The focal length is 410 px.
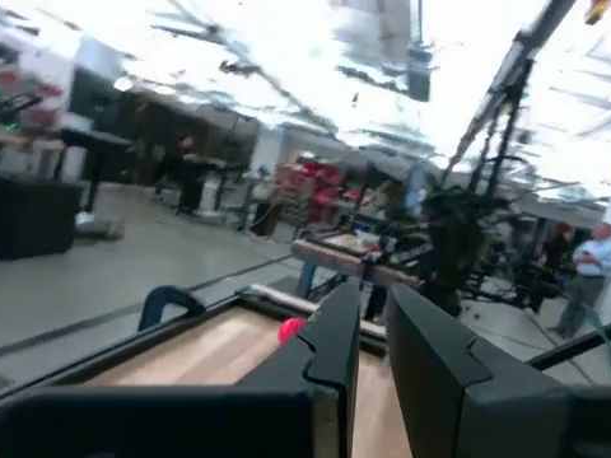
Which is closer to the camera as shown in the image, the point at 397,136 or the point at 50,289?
the point at 50,289

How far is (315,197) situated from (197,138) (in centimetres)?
168.9

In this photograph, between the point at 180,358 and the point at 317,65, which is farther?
the point at 317,65

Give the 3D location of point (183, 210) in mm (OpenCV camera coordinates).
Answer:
(-1567, -239, 5521)

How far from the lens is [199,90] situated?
534.1 centimetres

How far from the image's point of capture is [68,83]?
3.581 m

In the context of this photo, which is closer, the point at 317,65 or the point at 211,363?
the point at 211,363

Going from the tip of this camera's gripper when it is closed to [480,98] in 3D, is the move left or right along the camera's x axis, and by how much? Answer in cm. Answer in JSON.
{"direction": "right", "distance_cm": 199.0}

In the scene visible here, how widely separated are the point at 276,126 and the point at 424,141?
189.5 centimetres

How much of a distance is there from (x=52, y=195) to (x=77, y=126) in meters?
0.842

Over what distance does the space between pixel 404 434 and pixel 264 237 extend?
514.5 cm

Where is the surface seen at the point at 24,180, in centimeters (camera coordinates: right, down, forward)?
(-191.4, -33.5, 298.0)

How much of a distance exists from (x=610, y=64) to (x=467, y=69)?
128.5cm

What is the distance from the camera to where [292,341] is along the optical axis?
0.239ft

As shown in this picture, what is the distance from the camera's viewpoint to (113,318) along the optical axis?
8.325 ft

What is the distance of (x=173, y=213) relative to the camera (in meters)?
5.542

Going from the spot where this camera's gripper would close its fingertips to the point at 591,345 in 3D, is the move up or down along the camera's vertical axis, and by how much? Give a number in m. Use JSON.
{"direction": "down", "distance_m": 0.169}

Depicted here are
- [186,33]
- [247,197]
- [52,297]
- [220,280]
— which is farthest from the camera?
[247,197]

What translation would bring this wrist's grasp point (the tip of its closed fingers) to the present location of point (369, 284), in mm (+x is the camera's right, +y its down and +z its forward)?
(264, 222, 1681)

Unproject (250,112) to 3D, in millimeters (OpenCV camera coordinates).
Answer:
(-700, -1498, 5397)

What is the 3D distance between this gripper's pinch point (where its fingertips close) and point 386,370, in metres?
0.628

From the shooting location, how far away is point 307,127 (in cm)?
533.4

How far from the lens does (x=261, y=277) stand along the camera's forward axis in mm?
4008

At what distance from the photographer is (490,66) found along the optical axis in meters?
4.083

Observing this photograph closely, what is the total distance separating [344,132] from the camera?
5243mm

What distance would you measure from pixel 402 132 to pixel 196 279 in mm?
3070

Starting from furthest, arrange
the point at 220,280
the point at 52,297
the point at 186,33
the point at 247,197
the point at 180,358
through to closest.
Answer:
the point at 247,197 > the point at 186,33 > the point at 220,280 > the point at 52,297 > the point at 180,358
